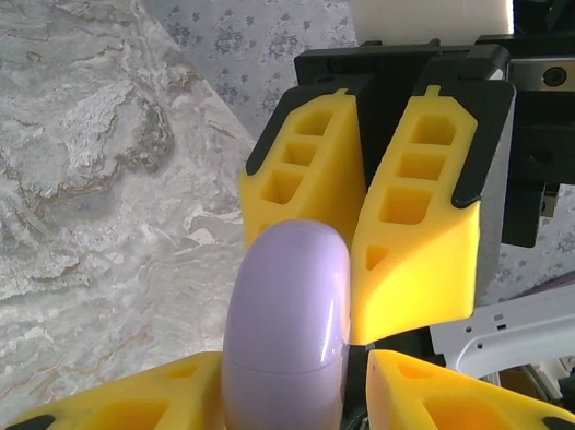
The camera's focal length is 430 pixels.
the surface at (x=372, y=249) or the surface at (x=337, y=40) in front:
The surface at (x=372, y=249)
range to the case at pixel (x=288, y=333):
0.070 m
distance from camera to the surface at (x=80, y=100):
0.414 m
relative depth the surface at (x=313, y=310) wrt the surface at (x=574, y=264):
-0.561 m
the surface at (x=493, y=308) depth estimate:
0.407 m
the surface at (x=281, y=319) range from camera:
0.070 m
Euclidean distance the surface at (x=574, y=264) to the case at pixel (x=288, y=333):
0.706 m
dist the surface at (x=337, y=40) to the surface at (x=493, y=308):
0.411 m
